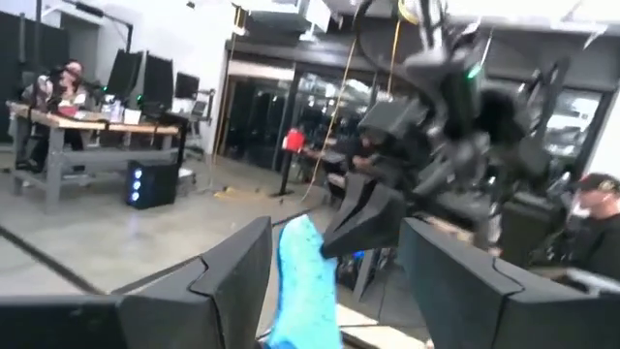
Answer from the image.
I need to know: is the spot at (457,309) nearer the camera than the spot at (342,65) is? Yes or no?
yes
What's the 3D distance the spot at (457,93) to the spot at (457,309)?
0.25 m
Depth-wise, how much farther is the spot at (98,27) than the spot at (457,93)?
4.00 m
Tell me how far into the scene the spot at (210,82) sits, measured from the camera.
5.62 m
depth of the spot at (88,223)
2.90 m
distance camera the spot at (110,231)
2.85 m
How long would a straight line from the spot at (342,65) to the spot at (110,231) be?
3.87 m
